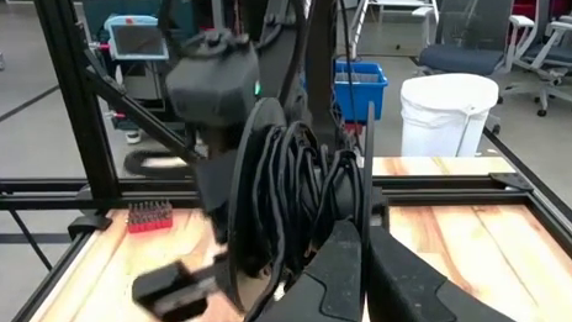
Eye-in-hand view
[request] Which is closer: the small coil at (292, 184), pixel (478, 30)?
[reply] I'd say the small coil at (292, 184).
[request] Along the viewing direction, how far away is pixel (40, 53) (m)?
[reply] Somewhere near 4.52 m.
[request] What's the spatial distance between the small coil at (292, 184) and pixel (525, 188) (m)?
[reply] Somewhere around 0.69 m.
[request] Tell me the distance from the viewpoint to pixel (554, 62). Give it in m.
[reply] It's 3.00 m away.
